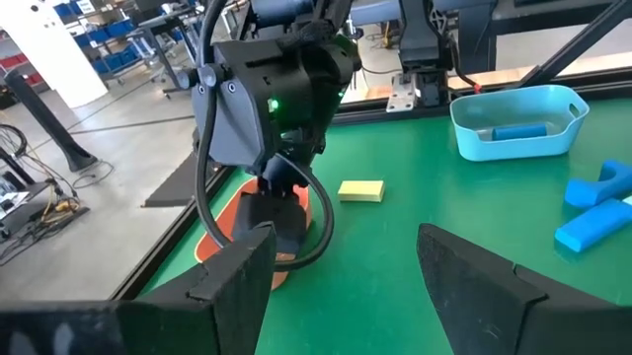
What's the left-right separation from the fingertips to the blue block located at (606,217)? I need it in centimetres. 27 cm to the right
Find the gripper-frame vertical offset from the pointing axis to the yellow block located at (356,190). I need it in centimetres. 11 cm down
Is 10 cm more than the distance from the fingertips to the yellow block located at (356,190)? no
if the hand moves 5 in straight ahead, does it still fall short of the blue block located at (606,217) yes
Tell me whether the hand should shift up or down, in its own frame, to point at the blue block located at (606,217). down
